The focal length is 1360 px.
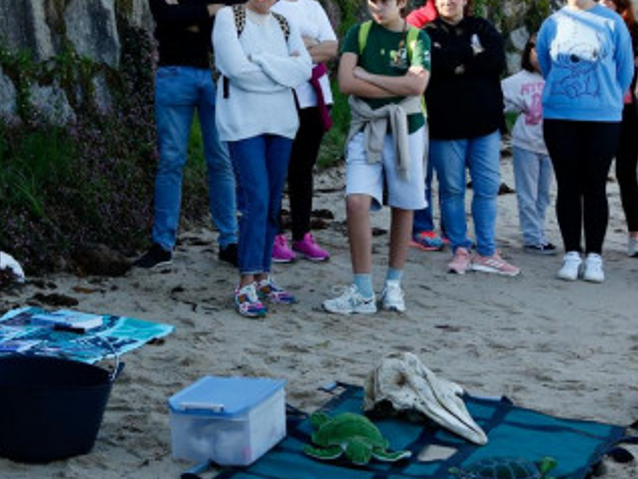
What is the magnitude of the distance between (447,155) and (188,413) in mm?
3435

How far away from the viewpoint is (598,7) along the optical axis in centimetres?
731

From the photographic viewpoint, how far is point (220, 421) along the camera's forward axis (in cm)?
423

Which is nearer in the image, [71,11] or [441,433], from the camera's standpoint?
[441,433]

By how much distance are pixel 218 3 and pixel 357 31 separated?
992mm

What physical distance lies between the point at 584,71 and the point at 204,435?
12.2 ft

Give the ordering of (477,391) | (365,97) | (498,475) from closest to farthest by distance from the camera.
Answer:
(498,475) → (477,391) → (365,97)

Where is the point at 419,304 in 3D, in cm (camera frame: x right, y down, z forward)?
(49, 32, 667)

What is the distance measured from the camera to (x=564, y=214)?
24.5 feet

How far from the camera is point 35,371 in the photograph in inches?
173

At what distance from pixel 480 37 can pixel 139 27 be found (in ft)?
9.54

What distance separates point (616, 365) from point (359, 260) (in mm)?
1306

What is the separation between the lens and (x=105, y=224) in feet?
24.3

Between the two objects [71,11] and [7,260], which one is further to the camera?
[71,11]

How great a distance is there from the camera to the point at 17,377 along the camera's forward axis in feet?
14.3

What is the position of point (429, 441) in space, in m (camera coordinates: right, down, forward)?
(0.37, 0.68, 4.59)

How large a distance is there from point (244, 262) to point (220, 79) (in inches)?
33.7

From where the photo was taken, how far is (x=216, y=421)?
13.9 ft

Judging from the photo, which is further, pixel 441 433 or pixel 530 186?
pixel 530 186

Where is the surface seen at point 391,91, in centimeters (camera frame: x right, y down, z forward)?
(34, -69, 632)

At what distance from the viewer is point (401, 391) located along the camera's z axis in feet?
15.5

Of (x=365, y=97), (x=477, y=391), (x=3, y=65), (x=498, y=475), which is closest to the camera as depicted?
(x=498, y=475)

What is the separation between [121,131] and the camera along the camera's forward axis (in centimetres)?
853
